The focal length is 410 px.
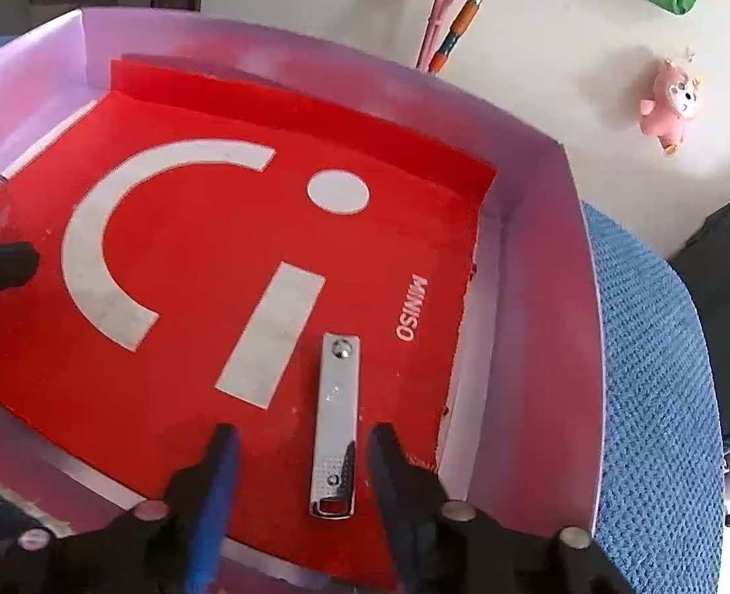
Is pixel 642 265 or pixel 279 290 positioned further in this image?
pixel 642 265

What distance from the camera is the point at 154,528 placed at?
0.062 metres

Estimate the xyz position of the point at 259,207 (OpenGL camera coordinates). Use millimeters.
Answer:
(-50, 43, -187)

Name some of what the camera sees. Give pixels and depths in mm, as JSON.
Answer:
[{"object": "nail clipper", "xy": [336, 422], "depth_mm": 130}]

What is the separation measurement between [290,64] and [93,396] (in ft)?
0.613

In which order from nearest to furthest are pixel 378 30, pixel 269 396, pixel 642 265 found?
pixel 269 396 < pixel 642 265 < pixel 378 30

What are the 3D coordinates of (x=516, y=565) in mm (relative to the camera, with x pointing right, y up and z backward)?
(34, -53, -66)

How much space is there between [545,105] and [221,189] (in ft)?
3.431

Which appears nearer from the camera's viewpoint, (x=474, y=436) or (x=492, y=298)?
(x=474, y=436)

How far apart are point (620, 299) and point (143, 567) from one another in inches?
11.60

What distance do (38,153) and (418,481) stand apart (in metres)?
0.254

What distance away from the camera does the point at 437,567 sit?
70 mm

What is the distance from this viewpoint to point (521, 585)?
0.066 metres

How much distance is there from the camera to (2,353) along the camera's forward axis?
0.110m

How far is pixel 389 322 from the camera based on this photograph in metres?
0.169

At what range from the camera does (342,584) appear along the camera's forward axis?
108 mm

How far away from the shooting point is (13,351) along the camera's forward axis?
0.112 meters

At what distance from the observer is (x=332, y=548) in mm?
113
